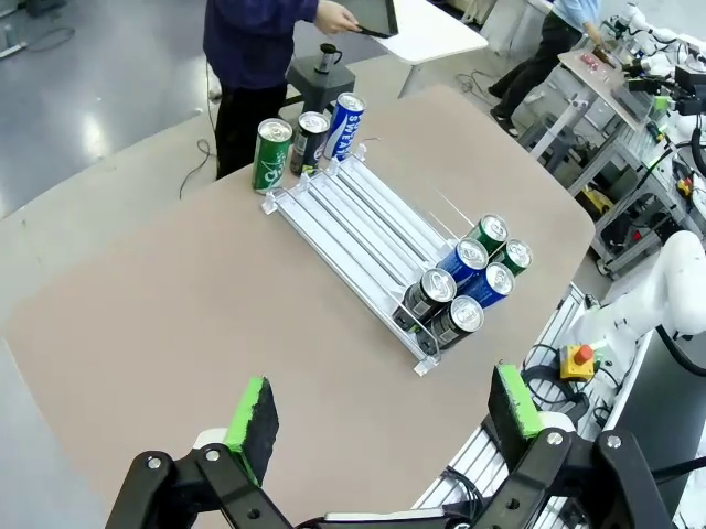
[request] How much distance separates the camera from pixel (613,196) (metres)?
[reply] 2.35 m
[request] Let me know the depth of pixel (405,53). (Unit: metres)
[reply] 1.00 m
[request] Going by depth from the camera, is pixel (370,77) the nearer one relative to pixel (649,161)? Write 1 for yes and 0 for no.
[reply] 0
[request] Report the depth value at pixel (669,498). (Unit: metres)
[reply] 0.66 m
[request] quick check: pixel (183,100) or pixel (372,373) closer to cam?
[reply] pixel (372,373)
